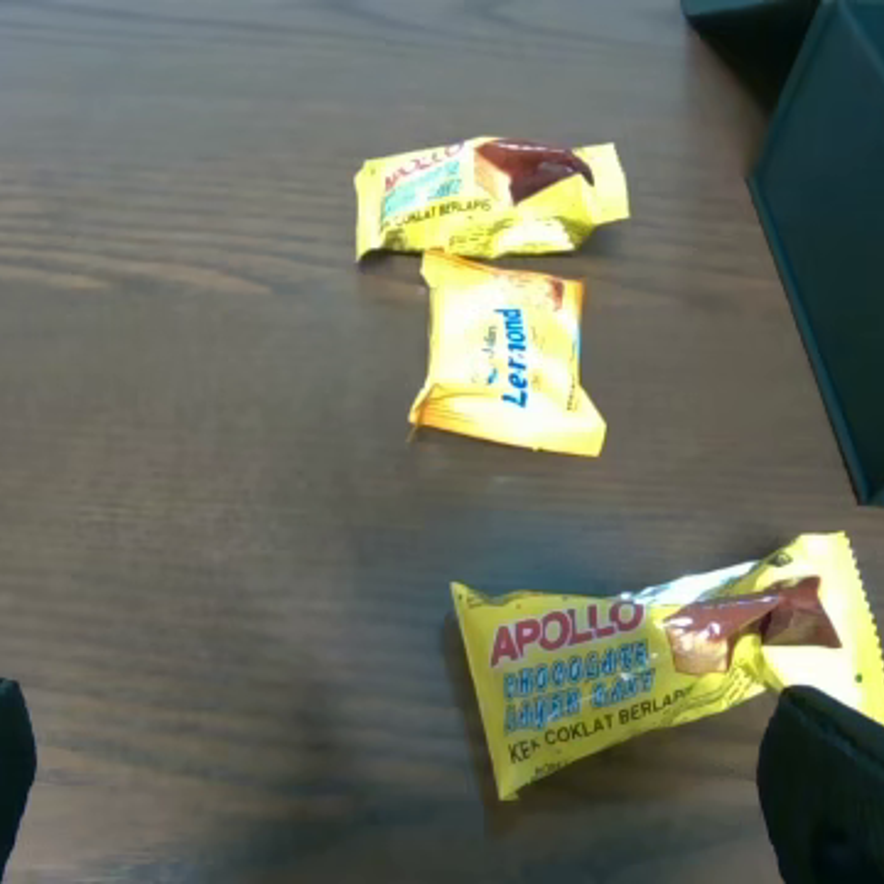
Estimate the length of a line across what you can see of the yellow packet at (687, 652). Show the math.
Physical size ≈ 9.7 cm
Endpoints: (476, 693), (869, 617)
Apparent size = √((869 − 476)² + (693 − 617)²) = 400 px
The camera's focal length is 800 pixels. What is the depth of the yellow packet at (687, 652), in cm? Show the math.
Depth = focal length × physical size ÷ apparent size = 800 × 9.7 ÷ 400 = 19.4 cm
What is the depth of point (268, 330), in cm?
29.4
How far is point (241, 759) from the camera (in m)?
0.200
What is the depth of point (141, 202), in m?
0.339
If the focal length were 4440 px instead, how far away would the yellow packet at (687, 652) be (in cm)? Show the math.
Depth = focal length × physical size ÷ apparent size = 4440 × 9.7 ÷ 400 = 107.7 cm
